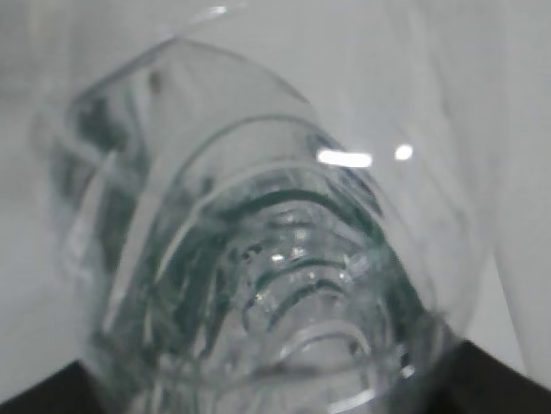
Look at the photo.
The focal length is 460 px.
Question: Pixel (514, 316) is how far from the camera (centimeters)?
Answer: I'd say 47.8 centimeters.

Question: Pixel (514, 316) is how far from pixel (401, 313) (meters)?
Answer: About 0.450 meters, straight-line.

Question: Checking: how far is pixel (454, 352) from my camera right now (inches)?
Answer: It's 3.2 inches away.

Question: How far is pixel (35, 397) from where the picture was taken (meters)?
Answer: Looks like 0.069 meters.

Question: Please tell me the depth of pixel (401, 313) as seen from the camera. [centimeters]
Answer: About 9.6 centimeters from the camera.

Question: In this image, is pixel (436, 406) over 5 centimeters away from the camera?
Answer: yes

